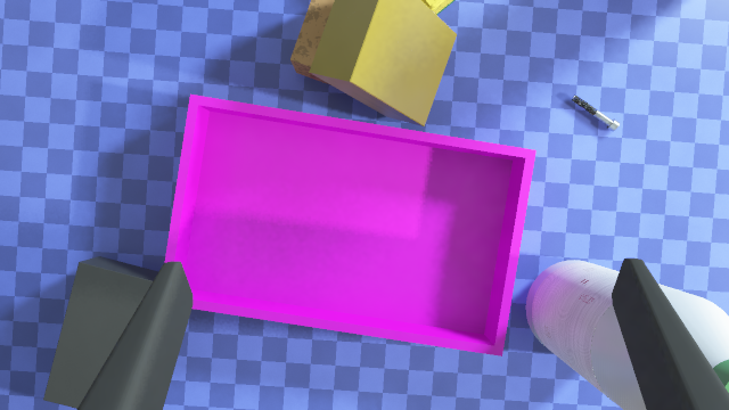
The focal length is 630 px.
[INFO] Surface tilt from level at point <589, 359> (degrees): 90°
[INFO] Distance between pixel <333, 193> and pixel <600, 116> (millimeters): 189 millimetres
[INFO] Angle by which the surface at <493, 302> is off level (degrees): 88°
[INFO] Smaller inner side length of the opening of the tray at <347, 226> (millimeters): 120 millimetres
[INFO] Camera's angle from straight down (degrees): 2°
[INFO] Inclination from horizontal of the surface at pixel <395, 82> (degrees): 54°
